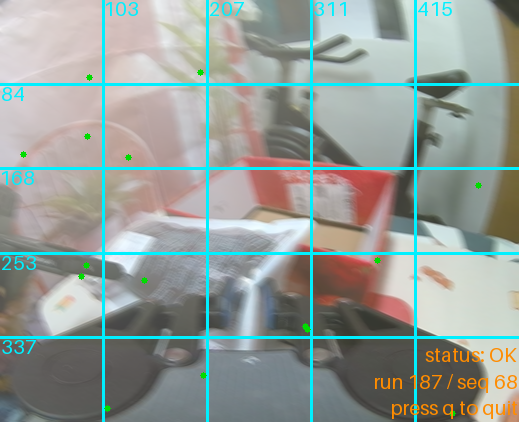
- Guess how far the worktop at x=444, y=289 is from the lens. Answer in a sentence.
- The depth is 275 millimetres.
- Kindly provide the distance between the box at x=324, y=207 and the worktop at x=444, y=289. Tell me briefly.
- Looks like 269 millimetres.
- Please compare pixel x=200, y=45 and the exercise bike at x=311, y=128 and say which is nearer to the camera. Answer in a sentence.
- I'd say pixel x=200, y=45.
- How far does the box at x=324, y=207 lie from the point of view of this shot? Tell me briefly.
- 446 millimetres or so.
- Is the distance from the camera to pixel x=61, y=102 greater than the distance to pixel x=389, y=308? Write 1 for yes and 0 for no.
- 1
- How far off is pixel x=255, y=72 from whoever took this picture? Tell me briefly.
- Close to 1138 millimetres.
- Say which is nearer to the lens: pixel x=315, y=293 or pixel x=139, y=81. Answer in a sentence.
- Pixel x=315, y=293 sits closer.
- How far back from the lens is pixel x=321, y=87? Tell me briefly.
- Roughly 1041 millimetres.
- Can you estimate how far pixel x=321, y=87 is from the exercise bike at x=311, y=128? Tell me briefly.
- Just about 327 millimetres.
